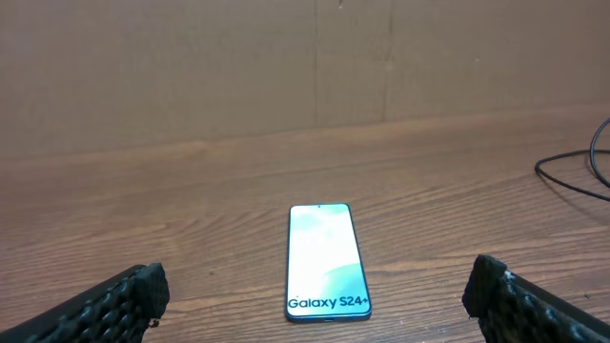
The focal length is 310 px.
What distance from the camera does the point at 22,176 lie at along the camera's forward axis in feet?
1.638

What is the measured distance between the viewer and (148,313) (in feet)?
0.297

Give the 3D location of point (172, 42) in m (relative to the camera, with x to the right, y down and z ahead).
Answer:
(-0.227, -0.221, 0.523)

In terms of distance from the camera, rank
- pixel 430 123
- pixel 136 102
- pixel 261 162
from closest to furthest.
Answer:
pixel 261 162 → pixel 136 102 → pixel 430 123

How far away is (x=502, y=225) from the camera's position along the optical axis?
1.196ft

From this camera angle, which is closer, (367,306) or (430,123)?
(367,306)

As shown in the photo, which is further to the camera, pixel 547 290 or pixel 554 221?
pixel 554 221

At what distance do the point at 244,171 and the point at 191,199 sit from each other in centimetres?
9.8

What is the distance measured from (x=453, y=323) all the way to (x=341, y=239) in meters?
0.130

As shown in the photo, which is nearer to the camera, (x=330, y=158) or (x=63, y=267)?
(x=63, y=267)

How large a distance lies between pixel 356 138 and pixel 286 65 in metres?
0.190

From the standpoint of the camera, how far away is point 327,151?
0.547m

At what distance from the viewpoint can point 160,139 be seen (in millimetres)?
594

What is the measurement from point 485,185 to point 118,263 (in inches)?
18.81

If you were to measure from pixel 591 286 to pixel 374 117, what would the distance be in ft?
1.462

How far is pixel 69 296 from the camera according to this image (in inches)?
11.67

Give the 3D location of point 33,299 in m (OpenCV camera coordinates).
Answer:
(-0.263, 0.123, 0.296)

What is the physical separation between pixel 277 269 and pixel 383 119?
0.445 meters

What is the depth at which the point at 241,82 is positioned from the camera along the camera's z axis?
0.573 meters

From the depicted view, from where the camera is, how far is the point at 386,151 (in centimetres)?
54.0

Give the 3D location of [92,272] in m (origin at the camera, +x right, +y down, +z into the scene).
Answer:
(-0.225, 0.105, 0.322)

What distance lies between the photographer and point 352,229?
1.164 feet

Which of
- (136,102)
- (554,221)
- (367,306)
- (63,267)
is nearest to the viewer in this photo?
(367,306)
